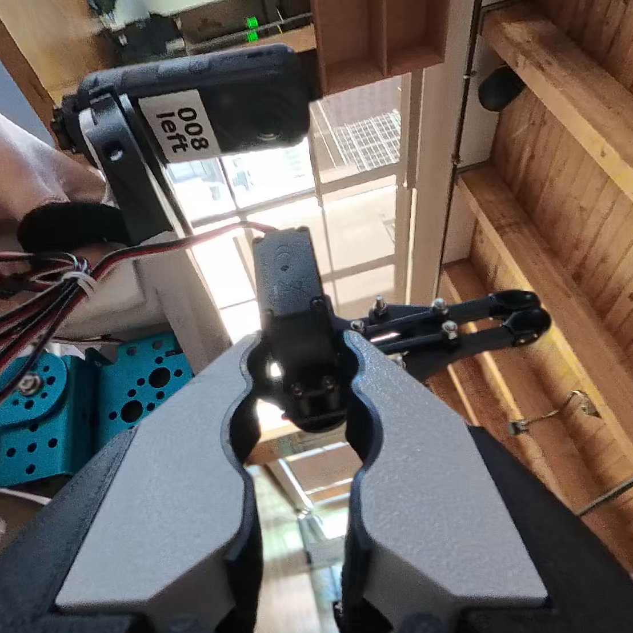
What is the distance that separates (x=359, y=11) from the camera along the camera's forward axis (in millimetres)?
3136

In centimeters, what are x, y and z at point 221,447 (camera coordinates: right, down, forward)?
(-1.9, 2.6, 8.6)

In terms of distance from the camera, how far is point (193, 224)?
447.7 cm

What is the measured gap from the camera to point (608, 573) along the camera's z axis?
0.063 m

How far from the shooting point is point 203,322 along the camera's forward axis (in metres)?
0.162

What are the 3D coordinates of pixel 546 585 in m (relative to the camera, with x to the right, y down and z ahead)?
(0.032, 0.038, 0.061)

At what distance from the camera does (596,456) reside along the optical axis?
11.939 feet

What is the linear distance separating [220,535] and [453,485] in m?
0.041

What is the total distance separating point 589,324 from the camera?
3214 mm

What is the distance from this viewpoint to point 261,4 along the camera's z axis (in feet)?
11.628

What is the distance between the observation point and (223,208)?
14.475 feet

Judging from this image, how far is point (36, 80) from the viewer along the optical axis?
8.736 feet

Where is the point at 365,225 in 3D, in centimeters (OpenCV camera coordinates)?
(49.0, -87.7, 491.0)
